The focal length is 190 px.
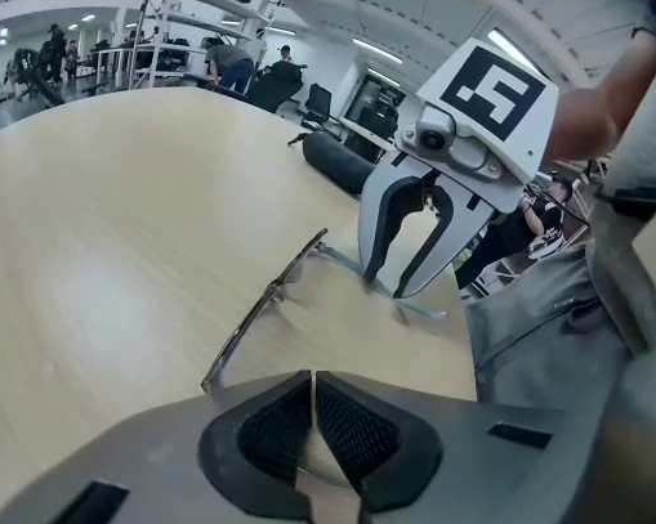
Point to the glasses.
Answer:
(268,291)

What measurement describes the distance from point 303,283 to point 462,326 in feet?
0.774

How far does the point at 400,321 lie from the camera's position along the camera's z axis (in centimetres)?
18.2

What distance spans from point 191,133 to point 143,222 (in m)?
0.231

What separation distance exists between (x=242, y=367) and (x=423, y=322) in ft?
0.611

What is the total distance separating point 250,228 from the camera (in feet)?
0.547

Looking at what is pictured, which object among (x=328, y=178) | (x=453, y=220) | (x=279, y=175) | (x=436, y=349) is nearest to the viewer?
(x=453, y=220)

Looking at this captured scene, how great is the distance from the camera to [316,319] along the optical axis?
0.137m

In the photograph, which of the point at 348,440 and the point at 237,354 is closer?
the point at 348,440

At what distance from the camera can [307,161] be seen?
34.0 cm

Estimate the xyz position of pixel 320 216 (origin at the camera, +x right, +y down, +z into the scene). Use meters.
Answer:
(-0.009, -0.055, 0.233)

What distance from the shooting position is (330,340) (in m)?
0.131

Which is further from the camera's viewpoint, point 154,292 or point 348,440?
point 154,292

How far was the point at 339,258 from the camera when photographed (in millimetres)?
198

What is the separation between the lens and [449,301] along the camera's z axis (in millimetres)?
262

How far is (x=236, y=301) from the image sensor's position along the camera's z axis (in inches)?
4.60

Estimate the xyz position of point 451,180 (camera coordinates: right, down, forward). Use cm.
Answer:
(9.8, -6.5, 13.8)

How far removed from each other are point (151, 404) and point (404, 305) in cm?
22.0
